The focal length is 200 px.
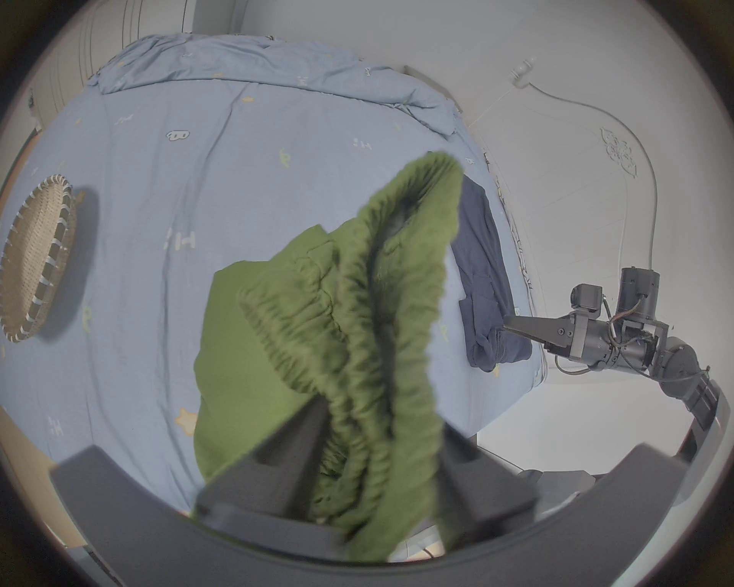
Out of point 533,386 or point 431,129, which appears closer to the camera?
point 533,386

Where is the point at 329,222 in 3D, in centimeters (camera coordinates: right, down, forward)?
(-6.4, -12.1, 32.3)

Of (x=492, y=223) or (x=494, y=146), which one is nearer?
(x=492, y=223)

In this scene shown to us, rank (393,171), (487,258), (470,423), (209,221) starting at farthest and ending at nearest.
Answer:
(487,258) > (393,171) > (470,423) > (209,221)

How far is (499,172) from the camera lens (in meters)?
0.739

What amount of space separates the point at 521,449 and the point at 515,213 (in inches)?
39.94

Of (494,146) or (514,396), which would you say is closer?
(514,396)

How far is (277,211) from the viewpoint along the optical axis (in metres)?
0.286

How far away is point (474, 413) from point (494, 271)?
1.256ft

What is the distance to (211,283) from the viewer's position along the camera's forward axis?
8.75 inches

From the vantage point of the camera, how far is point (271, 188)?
0.948 feet

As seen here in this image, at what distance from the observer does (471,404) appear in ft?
1.222

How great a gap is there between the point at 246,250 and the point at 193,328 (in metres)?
0.130

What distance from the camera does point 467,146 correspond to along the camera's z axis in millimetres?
716

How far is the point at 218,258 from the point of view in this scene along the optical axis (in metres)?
0.233

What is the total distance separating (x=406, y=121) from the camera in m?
0.547

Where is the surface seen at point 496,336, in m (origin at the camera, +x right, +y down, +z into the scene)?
(0.314, 0.104, 0.419)

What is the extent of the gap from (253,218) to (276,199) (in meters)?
0.052

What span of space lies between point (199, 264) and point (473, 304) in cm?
50.8

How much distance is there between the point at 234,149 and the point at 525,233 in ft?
3.205

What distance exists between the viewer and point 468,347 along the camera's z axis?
39.4cm

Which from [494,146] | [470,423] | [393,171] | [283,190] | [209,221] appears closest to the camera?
[209,221]

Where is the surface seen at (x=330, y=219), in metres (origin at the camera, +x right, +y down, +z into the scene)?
(-0.063, -0.129, 0.325)
